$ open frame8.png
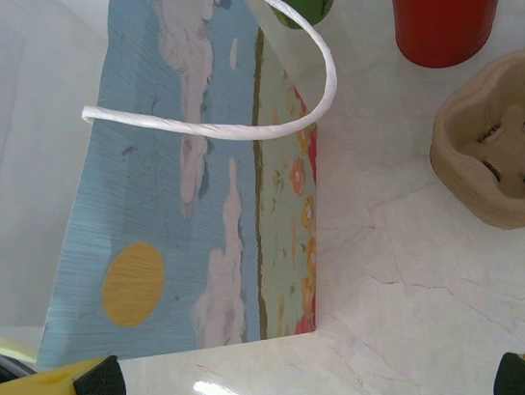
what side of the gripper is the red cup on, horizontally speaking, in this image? right
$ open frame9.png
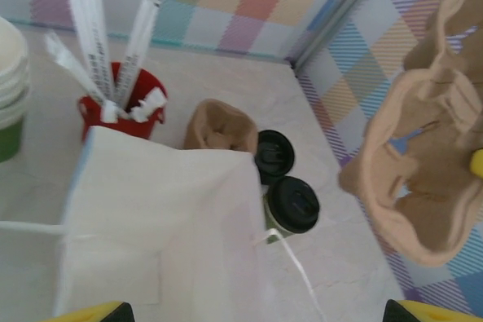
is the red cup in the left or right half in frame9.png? left
